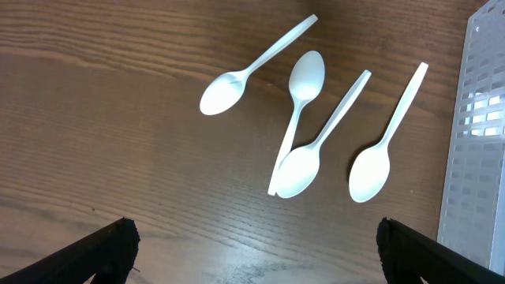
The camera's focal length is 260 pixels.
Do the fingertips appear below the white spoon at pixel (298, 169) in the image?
yes

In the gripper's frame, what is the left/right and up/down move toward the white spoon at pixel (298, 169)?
0.048 metres right, then 0.076 metres down

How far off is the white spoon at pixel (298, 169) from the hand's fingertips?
0.189 metres

